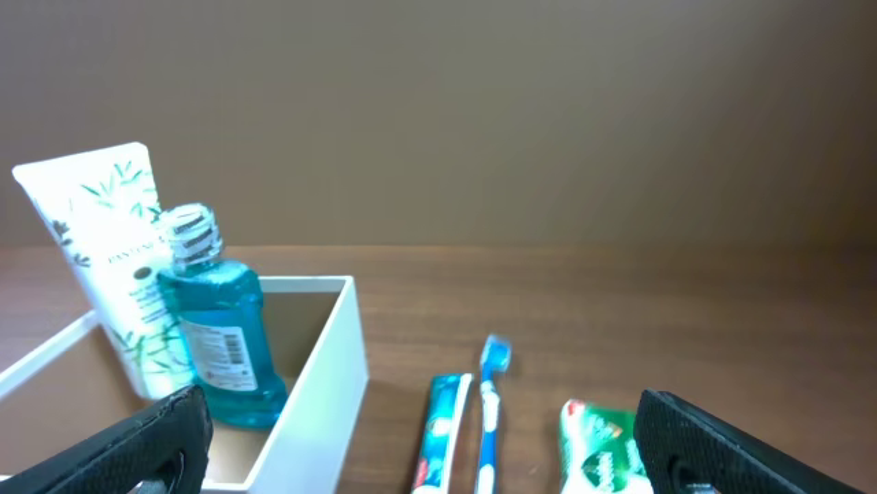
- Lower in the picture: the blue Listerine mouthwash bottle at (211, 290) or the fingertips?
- In the picture, the fingertips appear lower than the blue Listerine mouthwash bottle at (211, 290).
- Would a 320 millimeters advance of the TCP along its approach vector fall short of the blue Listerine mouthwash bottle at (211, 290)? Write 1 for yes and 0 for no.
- 0
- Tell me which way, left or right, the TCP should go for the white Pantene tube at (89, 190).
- I'd say left.
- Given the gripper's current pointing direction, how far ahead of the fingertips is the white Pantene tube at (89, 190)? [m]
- Close to 0.200 meters.
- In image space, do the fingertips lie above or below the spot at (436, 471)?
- In the picture, the fingertips are above the spot at (436, 471).
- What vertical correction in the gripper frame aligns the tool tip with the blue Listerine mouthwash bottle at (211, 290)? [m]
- Move 0.075 meters down.
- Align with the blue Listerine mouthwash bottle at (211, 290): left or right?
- Left, judging by the image.
